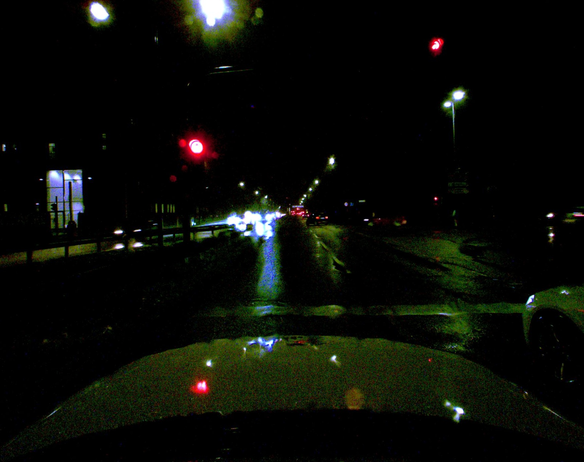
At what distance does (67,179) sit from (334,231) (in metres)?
23.7

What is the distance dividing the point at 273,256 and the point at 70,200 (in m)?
25.4

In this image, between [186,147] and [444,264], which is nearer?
[186,147]

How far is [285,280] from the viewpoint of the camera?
25.1 ft

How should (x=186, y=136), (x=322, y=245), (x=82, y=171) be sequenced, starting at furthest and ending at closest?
1. (x=82, y=171)
2. (x=322, y=245)
3. (x=186, y=136)

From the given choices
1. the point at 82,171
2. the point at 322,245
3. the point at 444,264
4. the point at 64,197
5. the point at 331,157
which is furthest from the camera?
the point at 331,157

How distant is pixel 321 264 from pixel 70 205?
27694 mm

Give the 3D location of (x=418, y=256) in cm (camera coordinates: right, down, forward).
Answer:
(427, 84, 1089)

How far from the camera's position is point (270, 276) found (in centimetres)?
820

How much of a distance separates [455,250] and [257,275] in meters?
8.20

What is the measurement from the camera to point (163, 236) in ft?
44.3

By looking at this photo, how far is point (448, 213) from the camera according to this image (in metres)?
46.6

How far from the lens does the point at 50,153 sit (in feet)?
139

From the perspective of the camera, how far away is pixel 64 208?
28242mm

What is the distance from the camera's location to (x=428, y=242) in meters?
15.8

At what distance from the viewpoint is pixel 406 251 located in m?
12.6

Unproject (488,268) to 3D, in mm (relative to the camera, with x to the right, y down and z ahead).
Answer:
(5220, 984, 8606)

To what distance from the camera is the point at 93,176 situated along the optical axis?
42.4 m

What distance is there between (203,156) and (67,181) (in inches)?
1026

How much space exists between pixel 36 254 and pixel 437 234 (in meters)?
19.2

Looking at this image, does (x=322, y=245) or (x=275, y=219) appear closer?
(x=322, y=245)

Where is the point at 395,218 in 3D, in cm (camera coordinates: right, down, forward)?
(1030, -124, 3184)

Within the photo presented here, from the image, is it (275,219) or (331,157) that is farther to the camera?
(331,157)
